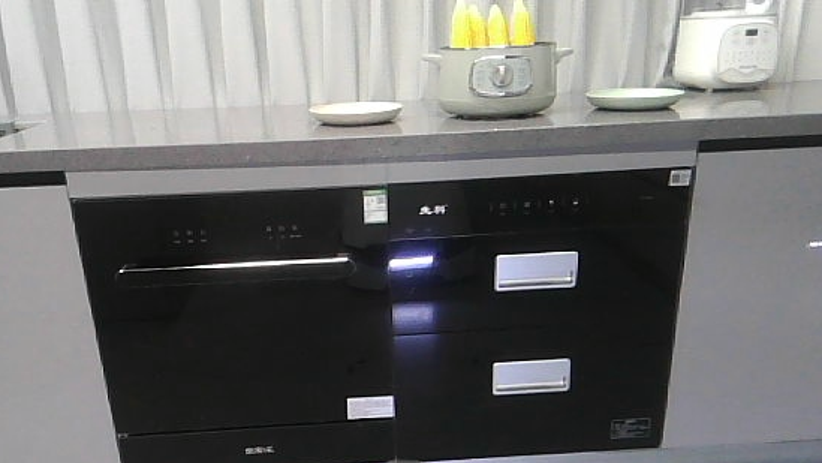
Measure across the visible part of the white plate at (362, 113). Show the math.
True span ~ 17.0 cm
Edge pixels: (312, 113), (397, 113)
Span in pixels = 397 - 312 = 85 px
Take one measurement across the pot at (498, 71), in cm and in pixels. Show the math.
True span ~ 12.5 cm
Edge pixels: (497, 46), (501, 115)
Span in pixels = sqrt((501 - 497)**2 + (115 - 46)**2) = 69 px
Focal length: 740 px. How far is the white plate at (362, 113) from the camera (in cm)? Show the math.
Depth = focal length * true span / span in pixels = 740 * 17.0 / 85 = 148.0 cm
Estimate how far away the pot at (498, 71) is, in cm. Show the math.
Depth = focal length * true span / span in pixels = 740 * 12.5 / 69 = 134.1 cm
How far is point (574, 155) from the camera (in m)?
1.38
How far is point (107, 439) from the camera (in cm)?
154.8
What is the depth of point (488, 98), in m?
1.43
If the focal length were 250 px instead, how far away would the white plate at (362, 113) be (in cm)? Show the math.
Depth = focal length * true span / span in pixels = 250 * 17.0 / 85 = 50.0 cm
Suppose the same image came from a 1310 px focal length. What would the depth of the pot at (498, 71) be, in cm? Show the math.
Depth = focal length * true span / span in pixels = 1310 * 12.5 / 69 = 237.3 cm
